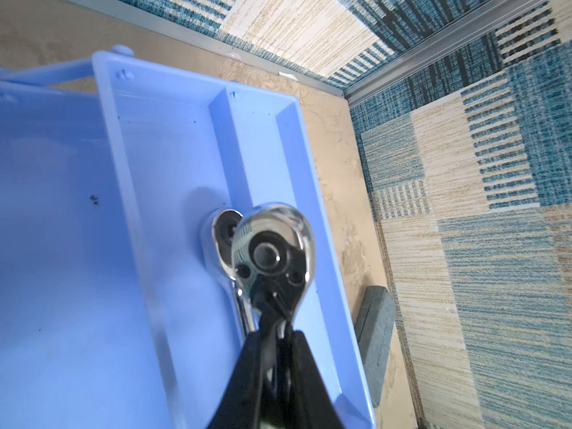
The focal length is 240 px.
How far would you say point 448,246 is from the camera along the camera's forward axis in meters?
0.495

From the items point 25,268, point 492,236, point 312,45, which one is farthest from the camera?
point 492,236

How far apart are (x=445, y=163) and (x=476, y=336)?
314 millimetres

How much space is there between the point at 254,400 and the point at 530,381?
60.7 cm

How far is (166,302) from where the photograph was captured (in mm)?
108

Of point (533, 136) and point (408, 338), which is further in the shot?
point (408, 338)

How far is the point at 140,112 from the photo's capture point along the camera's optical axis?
4.38 inches

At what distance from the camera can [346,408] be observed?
0.183 m

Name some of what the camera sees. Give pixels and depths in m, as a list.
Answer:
- yellow-handled ratchet (223, 231): 0.120 m
- red-handled ratchet (273, 257): 0.075 m

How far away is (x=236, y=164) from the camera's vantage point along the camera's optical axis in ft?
0.454

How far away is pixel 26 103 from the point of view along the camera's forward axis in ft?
0.321

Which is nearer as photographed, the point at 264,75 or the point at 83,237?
the point at 83,237

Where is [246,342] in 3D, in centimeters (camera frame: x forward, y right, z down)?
(8.7, -1.4, 4.3)

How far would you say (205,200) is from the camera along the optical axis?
131 millimetres

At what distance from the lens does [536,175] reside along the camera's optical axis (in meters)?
0.400

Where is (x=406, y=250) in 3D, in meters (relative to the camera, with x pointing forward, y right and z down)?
(0.550, 0.265, 0.073)

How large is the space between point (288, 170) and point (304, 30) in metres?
0.280

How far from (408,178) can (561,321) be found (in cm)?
31.0
